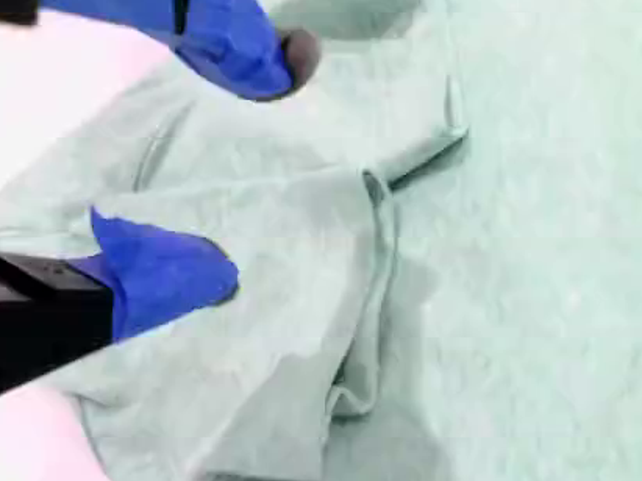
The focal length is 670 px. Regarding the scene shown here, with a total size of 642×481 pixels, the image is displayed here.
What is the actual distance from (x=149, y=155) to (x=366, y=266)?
0.124m

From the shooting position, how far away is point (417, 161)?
0.190 m

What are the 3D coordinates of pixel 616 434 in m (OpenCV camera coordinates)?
(0.059, 0.043, 0.138)

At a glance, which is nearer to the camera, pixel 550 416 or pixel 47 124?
pixel 550 416

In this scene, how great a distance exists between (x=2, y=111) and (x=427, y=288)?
295mm

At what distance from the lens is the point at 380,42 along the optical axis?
8.59 inches

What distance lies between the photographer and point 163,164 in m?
0.260

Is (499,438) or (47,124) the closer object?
(499,438)

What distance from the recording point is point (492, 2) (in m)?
0.199

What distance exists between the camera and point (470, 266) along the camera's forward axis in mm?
171

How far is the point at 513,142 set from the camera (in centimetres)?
17.8

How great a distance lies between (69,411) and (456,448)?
0.151 metres

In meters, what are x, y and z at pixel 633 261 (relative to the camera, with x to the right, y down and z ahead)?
(0.067, 0.005, 0.150)

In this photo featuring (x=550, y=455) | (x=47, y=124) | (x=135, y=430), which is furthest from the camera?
(x=47, y=124)

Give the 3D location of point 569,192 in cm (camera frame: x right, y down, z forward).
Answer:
(5.9, -1.2, 16.4)

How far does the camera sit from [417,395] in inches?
6.50

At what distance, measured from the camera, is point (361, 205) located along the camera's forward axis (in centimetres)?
18.9

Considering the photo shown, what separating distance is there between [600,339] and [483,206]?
0.047 meters

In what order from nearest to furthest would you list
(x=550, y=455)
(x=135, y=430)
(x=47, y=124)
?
(x=550, y=455)
(x=135, y=430)
(x=47, y=124)

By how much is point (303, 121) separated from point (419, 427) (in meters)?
0.114

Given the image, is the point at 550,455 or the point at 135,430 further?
the point at 135,430

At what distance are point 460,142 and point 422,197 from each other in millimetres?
19

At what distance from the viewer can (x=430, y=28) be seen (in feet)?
0.682
